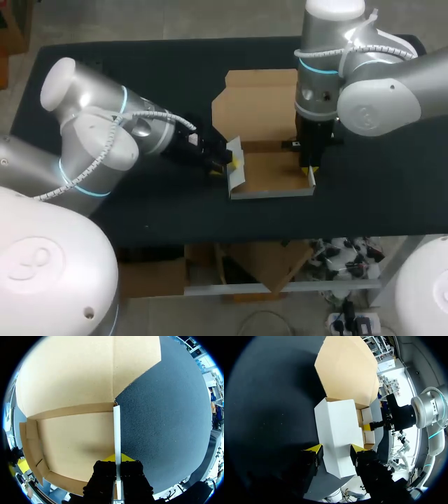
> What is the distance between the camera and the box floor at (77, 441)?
~0.094 m
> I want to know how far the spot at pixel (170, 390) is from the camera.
~0.097 m
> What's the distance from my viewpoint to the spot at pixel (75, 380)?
~0.087 m
